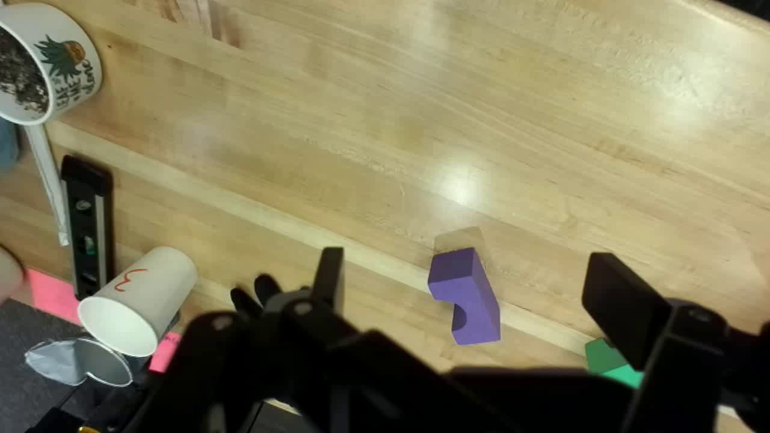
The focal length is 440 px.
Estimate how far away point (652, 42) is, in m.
0.262
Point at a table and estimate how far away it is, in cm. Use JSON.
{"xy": [300, 163], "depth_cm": 37.0}
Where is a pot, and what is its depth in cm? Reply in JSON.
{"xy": [88, 77], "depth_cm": 35.0}
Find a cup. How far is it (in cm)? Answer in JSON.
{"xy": [153, 282], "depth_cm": 43.6}
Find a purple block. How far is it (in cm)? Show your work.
Pixel: (466, 298)
Edge pixels: (445, 252), (482, 343)
Apparent size = sqrt((482 - 445)^2 + (343 - 252)^2) = 98 px
Physical size: about 8.5 cm
Distance = focal length * physical size / apparent size = 440 * 8.5 / 98 = 38.2 cm
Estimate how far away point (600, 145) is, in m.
0.303
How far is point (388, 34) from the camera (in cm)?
29.4
